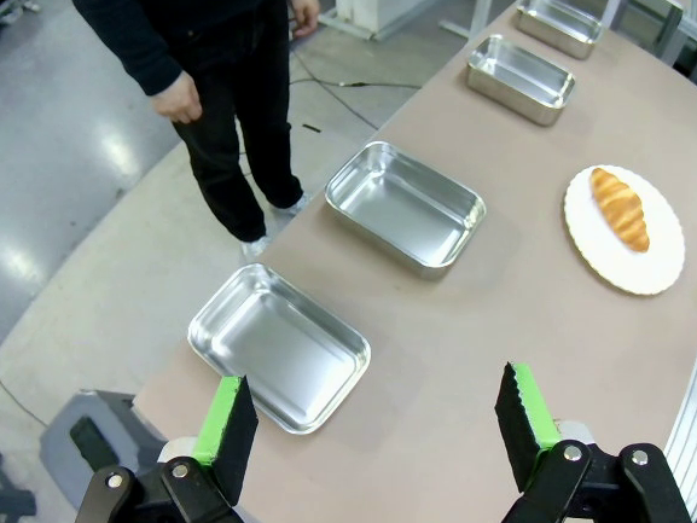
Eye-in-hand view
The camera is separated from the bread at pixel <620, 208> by 555 millimetres.
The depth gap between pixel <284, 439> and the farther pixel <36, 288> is 1086 millimetres.
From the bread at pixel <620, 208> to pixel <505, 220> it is 182 millimetres.
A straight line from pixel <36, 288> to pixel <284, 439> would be 1670 millimetres long.
